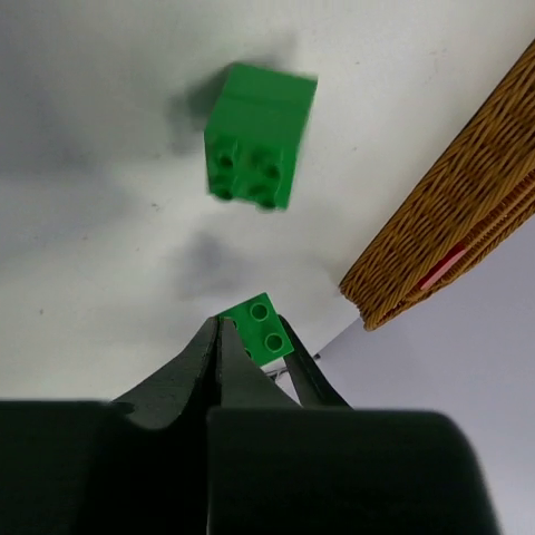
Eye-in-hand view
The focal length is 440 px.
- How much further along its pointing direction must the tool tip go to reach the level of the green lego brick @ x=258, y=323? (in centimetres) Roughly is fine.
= 3
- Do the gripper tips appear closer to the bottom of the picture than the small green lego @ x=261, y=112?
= yes
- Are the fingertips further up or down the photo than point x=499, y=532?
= up
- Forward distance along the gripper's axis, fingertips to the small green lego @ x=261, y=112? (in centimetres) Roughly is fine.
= 5
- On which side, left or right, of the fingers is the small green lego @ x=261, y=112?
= right
